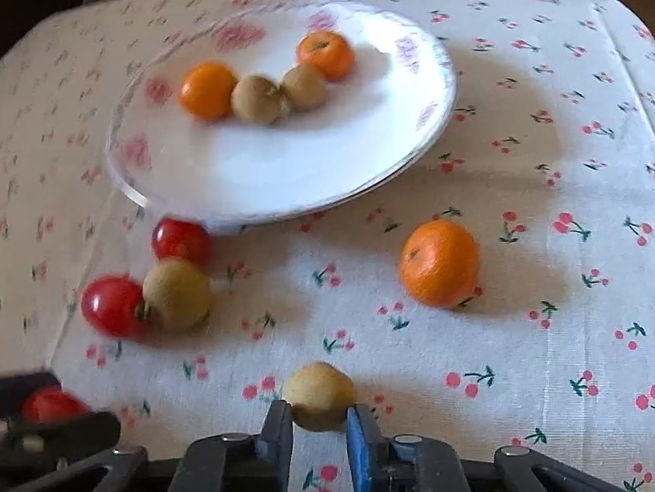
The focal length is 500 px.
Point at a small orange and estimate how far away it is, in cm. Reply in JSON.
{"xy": [442, 256], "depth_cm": 18.3}
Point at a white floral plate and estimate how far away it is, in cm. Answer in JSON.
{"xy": [228, 172], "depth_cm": 25.1}
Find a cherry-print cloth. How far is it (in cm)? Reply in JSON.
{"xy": [596, 346], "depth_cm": 18.3}
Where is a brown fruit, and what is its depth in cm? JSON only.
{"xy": [257, 97], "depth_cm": 24.6}
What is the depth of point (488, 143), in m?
0.243
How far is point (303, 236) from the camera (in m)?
0.228
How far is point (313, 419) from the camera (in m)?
0.148
